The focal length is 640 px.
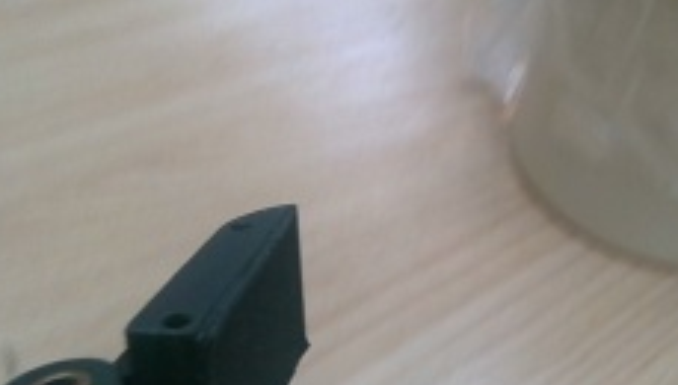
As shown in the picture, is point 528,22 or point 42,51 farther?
point 42,51

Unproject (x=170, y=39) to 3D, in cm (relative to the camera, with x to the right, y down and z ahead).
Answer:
(-8.2, -7.6, 34.0)

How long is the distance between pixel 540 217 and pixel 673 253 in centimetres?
5.4

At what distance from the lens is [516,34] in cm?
21.5

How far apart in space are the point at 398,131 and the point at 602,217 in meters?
0.102

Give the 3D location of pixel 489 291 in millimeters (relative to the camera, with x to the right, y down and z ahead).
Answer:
(55, 36, 229)

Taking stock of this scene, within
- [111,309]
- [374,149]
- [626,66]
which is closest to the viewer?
[626,66]

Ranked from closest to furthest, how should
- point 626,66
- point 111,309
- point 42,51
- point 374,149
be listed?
point 626,66 < point 111,309 < point 374,149 < point 42,51

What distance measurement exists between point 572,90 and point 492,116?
99 mm

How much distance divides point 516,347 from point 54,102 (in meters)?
0.225

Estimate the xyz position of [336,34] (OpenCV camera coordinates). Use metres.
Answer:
(0.000, -0.083, 0.346)

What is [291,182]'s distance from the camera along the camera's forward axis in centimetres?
26.8

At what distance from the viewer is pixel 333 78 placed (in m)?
0.318

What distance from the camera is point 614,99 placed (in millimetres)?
187

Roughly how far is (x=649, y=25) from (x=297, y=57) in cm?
19.3

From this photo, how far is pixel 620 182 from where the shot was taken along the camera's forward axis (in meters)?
0.205

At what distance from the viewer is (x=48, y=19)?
13.85 inches

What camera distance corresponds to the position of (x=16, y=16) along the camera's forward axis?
0.354 metres

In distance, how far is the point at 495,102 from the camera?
1.004ft

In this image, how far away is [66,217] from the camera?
257mm

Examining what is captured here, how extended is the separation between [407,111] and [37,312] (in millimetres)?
168

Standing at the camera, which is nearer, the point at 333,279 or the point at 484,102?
the point at 333,279

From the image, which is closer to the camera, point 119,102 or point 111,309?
point 111,309
